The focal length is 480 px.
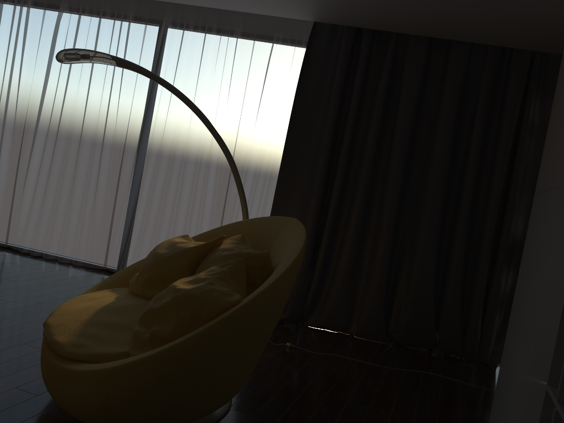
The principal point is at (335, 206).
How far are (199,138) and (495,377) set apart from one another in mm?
3321

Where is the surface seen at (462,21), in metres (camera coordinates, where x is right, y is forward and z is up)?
(0.87, 3.32, 1.27)

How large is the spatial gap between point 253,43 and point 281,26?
299 millimetres

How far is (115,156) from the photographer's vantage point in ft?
15.3

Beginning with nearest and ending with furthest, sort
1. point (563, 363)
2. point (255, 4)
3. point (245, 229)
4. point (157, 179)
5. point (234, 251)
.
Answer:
point (563, 363), point (234, 251), point (245, 229), point (255, 4), point (157, 179)

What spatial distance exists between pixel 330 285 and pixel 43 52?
3.65 meters

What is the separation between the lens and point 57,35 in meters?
4.72

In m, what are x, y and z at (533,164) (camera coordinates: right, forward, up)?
(1.55, 3.79, 0.33)

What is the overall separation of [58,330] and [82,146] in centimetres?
309

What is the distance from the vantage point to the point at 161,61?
4.59m

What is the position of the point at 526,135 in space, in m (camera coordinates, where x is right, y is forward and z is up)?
(1.47, 3.73, 0.55)

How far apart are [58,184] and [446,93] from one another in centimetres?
381

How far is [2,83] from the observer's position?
4.84m

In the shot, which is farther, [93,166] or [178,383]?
[93,166]

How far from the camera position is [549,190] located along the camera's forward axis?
2.37 m

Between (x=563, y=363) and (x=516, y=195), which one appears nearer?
(x=563, y=363)

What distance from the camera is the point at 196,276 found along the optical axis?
216cm

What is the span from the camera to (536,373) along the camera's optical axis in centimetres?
190

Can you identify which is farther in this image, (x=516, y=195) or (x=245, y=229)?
(x=516, y=195)

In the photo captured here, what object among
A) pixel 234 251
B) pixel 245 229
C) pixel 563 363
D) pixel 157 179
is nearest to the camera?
pixel 563 363

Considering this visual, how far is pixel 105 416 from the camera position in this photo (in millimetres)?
1795

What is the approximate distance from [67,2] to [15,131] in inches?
54.3

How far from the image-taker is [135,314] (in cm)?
227
